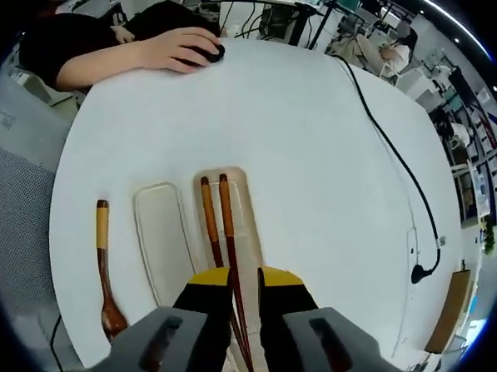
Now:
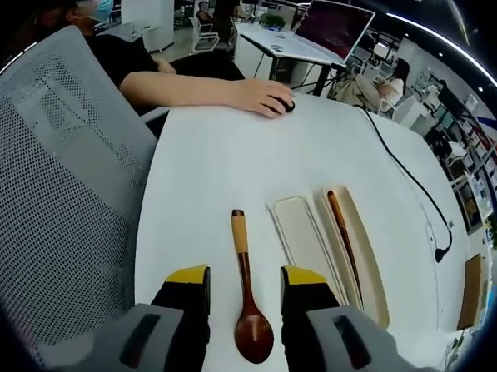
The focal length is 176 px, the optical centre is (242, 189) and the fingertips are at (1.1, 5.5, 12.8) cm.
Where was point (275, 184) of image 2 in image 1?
[149, 166]
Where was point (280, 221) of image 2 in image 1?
[140, 215]
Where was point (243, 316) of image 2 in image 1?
[103, 309]
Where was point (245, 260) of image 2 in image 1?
[103, 256]
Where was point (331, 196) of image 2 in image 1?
[223, 182]
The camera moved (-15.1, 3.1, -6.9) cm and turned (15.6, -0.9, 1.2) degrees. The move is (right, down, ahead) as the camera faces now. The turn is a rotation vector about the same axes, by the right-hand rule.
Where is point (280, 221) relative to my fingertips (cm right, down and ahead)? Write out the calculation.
Match in image 1: (140, 215)
Lens distortion: too large to triangulate
Depth: about 21.7 cm
Right of the camera: about 4.8 cm
Down from the camera: about 4.1 cm
Offset = (right, down, depth) - fingertips = (4.8, 4.1, 21.7) - (1.1, 5.5, 12.8) = (3.7, -1.4, 8.9) cm
Would closing now pinch that exact spot? no
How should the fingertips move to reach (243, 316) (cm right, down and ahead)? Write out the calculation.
Match in image 1: (103, 309)
Lens distortion: too large to triangulate
Depth: about 14.7 cm
Right of the camera: about 0.1 cm
Down from the camera: about 13.2 cm
Offset = (right, down, depth) - fingertips = (0.1, 13.2, 14.7) - (1.1, 5.5, 12.8) = (-1.0, 7.7, 1.9) cm
Would closing now pinch that exact spot? no
